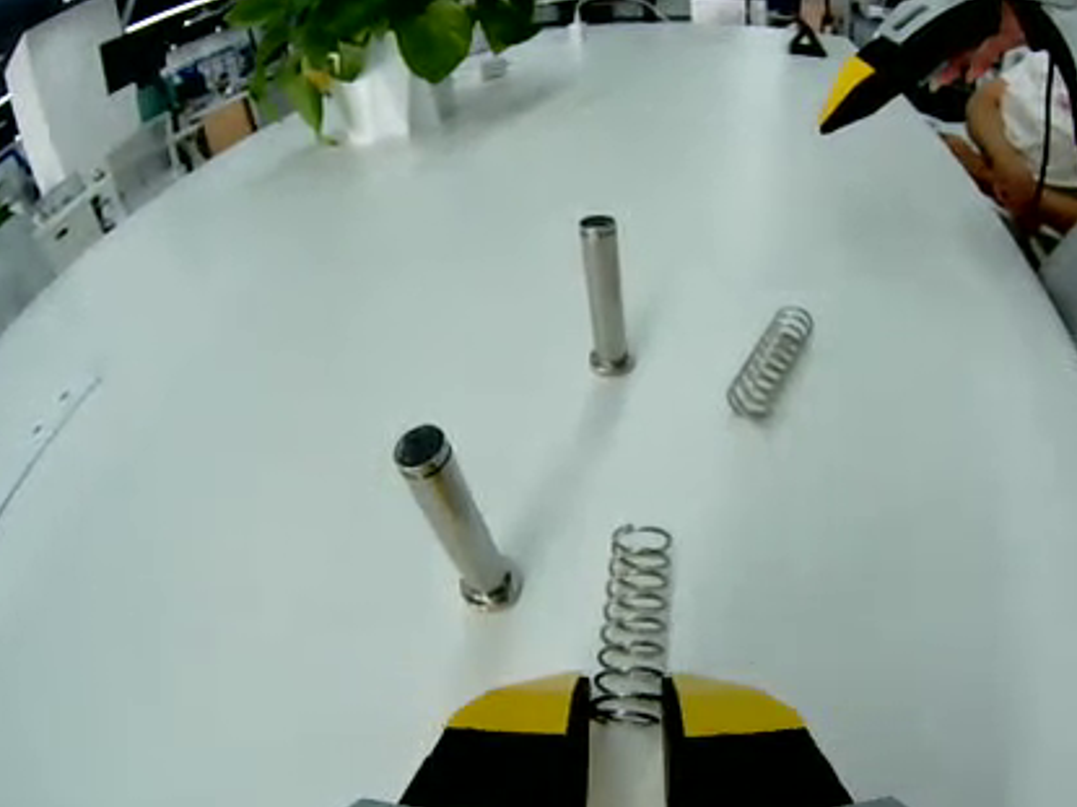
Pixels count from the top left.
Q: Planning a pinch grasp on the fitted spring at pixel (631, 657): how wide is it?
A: about 0.017 m
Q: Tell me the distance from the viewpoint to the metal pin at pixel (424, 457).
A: about 0.100 m
